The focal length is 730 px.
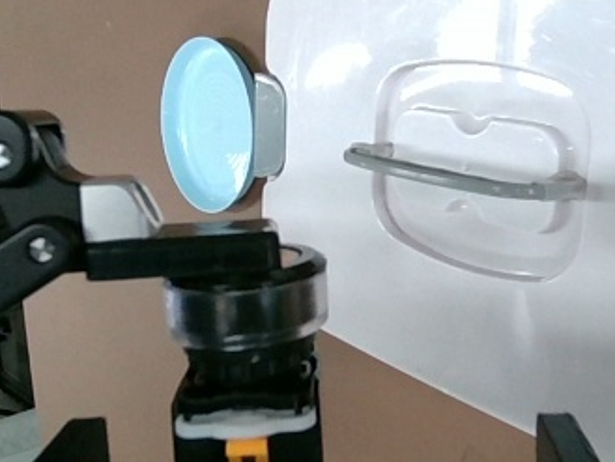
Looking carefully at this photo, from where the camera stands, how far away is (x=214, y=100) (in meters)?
0.750

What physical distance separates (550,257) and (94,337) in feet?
3.020

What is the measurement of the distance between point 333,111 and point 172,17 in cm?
48.1

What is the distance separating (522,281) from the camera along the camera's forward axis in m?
0.322

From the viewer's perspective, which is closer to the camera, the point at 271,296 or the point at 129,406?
the point at 271,296

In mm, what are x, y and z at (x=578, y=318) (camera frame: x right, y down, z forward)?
(115, 37, 303)

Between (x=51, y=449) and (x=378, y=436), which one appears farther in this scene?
(x=378, y=436)

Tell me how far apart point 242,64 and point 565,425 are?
0.598m

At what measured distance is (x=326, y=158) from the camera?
1.344 feet

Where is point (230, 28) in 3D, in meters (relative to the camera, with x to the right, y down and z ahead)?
(-0.077, -0.206, 0.730)

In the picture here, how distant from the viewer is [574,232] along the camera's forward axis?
296 mm

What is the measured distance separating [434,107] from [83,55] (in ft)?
2.582

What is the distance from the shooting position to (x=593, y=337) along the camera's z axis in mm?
299

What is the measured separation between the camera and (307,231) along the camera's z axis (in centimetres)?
43.4

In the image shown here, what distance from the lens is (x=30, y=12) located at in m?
1.147

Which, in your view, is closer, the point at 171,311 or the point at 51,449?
the point at 51,449

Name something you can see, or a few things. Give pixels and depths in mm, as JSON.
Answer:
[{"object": "orange switch", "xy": [245, 412], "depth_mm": 165}]

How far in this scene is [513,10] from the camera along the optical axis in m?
0.299
